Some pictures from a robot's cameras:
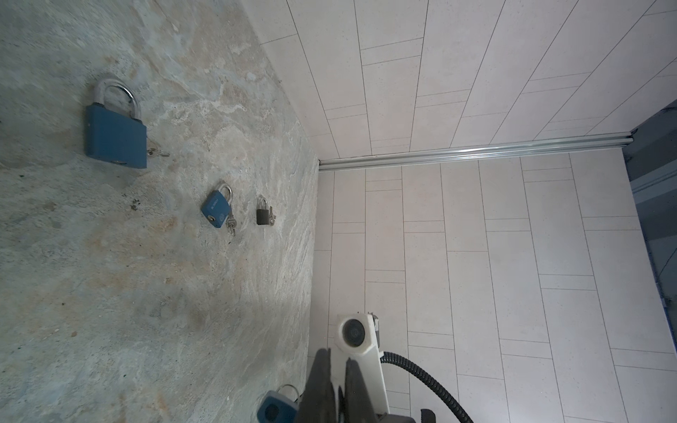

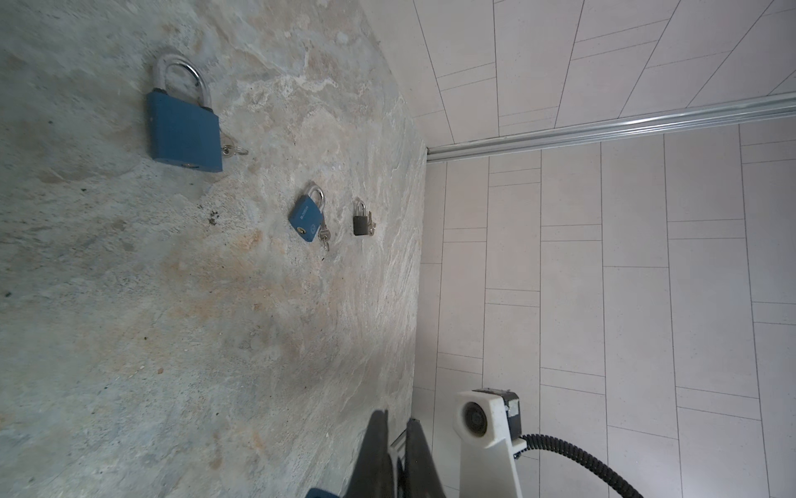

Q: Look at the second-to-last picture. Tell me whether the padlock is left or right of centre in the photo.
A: left
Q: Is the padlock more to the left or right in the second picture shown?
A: left
